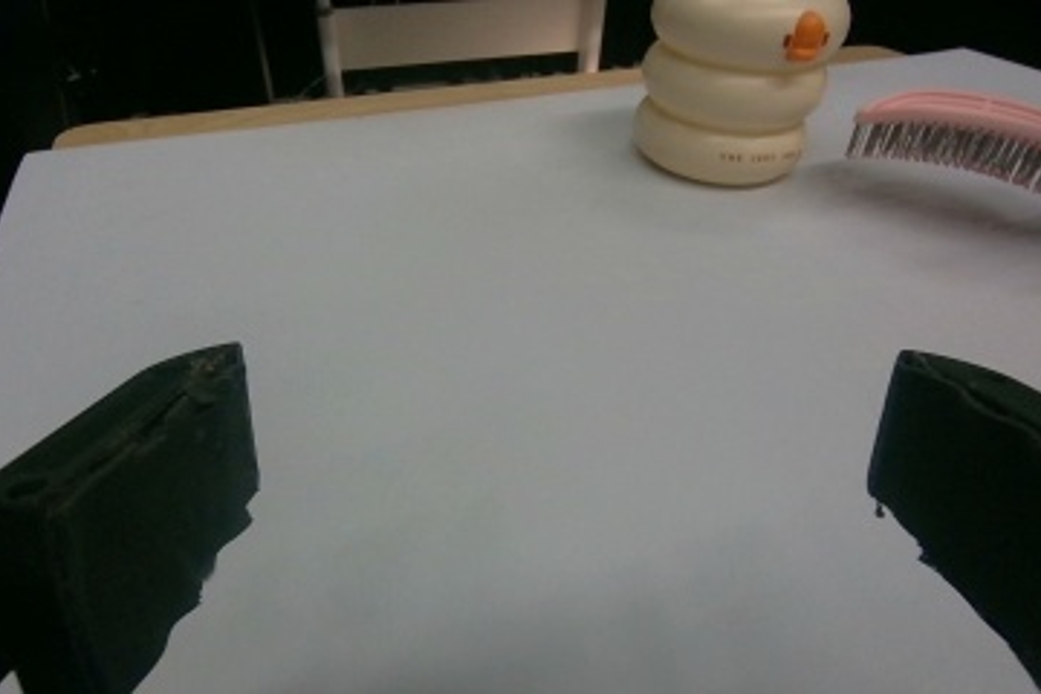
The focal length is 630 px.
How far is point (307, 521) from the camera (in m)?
0.188
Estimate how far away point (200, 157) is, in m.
0.371
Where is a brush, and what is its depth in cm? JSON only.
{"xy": [981, 134], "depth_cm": 31.7}
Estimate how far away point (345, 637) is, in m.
0.162
